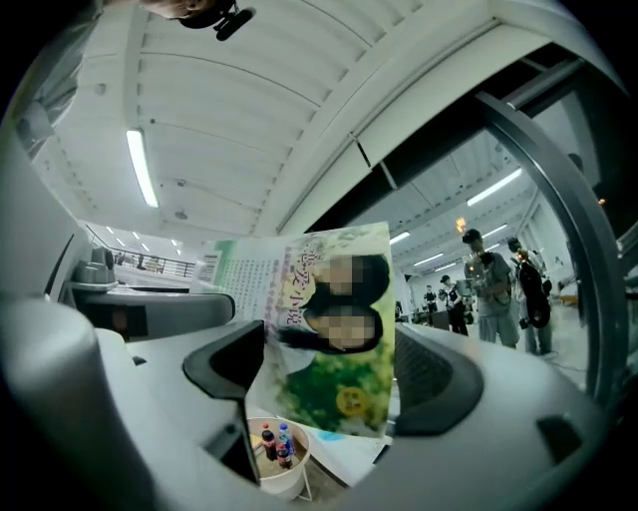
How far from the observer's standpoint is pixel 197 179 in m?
1.495

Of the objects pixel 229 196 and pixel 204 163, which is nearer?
pixel 204 163

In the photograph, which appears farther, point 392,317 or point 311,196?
point 311,196

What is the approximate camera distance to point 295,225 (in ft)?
5.836

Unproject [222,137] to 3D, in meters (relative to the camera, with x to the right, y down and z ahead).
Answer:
(-1.032, -1.169, 1.139)

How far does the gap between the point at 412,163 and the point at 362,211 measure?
0.578 meters

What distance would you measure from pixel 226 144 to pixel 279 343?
1919 mm

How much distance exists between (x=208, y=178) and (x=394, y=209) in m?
2.988

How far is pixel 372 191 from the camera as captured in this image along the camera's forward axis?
4.094ft

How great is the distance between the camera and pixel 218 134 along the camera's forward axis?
3.603ft

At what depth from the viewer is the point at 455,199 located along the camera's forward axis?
88.47 inches

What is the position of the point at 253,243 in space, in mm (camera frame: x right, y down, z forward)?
(-67, -8, 137)

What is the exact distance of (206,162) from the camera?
1.333 metres

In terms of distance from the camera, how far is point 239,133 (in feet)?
3.794

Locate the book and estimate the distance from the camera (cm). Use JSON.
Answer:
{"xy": [334, 330], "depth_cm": 9.8}

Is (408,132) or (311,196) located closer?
(408,132)

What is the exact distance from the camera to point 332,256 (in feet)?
0.370

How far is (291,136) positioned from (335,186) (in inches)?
30.47
